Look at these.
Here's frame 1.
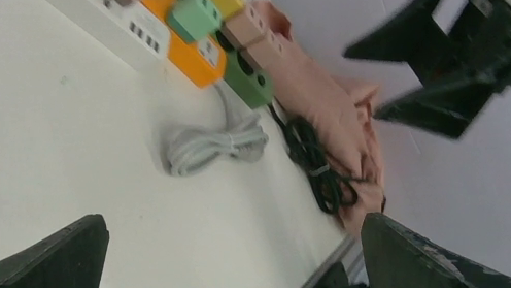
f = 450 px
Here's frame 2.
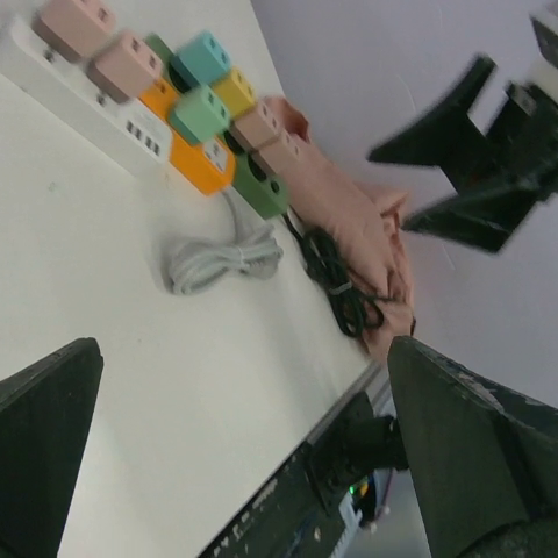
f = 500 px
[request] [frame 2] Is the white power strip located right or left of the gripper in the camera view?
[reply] left
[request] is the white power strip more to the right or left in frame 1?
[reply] left
